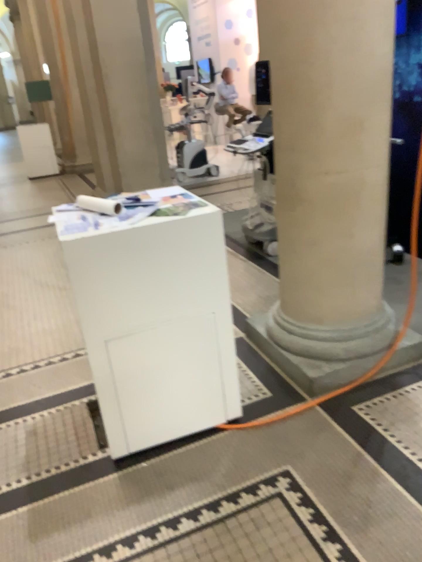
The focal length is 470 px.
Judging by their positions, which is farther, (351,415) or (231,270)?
(231,270)

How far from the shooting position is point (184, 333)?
191 cm

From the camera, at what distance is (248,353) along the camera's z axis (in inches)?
105

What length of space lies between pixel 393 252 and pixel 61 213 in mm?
2628

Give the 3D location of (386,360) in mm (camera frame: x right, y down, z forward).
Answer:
(892, 412, 2412)

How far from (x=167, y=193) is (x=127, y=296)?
56 centimetres

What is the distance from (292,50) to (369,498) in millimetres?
1761

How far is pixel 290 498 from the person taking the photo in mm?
1742

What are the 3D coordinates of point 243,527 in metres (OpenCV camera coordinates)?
(0.11, 0.87, 1.66)

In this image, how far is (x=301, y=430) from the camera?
2.07 meters

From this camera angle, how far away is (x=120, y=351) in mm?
1842

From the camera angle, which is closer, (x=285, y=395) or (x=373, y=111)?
(x=373, y=111)

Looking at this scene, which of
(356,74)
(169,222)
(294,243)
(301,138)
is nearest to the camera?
(169,222)

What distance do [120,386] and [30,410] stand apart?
783 millimetres

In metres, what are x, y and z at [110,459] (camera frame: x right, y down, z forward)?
(-0.43, 0.77, 2.02)

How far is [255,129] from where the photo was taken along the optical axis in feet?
13.1

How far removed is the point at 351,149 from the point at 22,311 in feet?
8.71

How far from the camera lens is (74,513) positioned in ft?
5.86

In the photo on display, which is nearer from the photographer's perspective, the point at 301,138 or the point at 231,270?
the point at 301,138

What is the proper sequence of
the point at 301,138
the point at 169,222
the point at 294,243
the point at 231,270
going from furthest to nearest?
the point at 231,270 → the point at 294,243 → the point at 301,138 → the point at 169,222

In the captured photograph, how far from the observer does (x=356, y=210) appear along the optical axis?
2127mm

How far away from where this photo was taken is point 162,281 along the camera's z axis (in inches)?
71.1

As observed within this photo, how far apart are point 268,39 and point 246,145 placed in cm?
181
